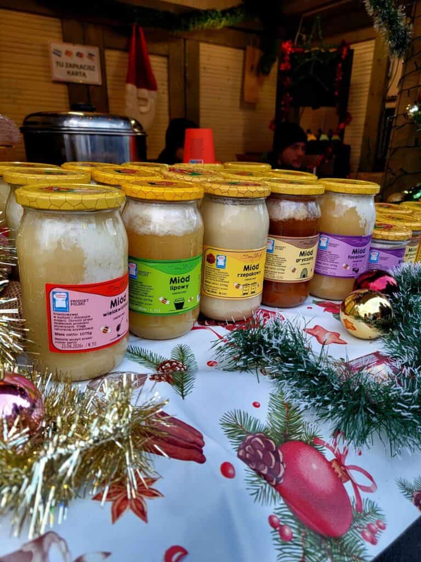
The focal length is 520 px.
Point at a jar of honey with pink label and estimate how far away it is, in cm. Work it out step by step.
Pixel: (74, 277)
Edges: (66, 184), (83, 378)
Size in pixels = sqrt((83 - 66)^2 + (378 - 184)^2) = 195 px
Physical size: about 16.0 cm
Distance = focal length * physical size / size in pixels = 520 * 16.0 / 195 = 42.7 cm
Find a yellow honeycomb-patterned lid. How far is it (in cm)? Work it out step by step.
Pixel: (69, 197)
Edges: (16, 196), (123, 198)
Size in pixels = sqrt((123 - 16)^2 + (198 - 196)^2) = 107 px
Physical size: about 8.5 cm
Distance = focal length * physical size / size in pixels = 520 * 8.5 / 107 = 41.3 cm
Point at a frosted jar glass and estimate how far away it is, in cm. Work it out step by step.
Pixel: (68, 265)
Edges: (68, 213), (73, 380)
Size in pixels = sqrt((73 - 68)^2 + (380 - 213)^2) = 167 px
Physical size: about 13.6 cm
Distance = focal length * physical size / size in pixels = 520 * 13.6 / 167 = 42.3 cm
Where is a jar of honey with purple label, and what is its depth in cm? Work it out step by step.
Pixel: (343, 235)
Edges: (331, 298), (354, 180)
Size in pixels = sqrt((354 - 331)^2 + (298 - 180)^2) = 120 px
Physical size: about 14.5 cm
Distance = focal length * physical size / size in pixels = 520 * 14.5 / 120 = 62.8 cm
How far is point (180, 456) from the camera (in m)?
0.388
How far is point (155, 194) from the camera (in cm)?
47.1
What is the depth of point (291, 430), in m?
0.427
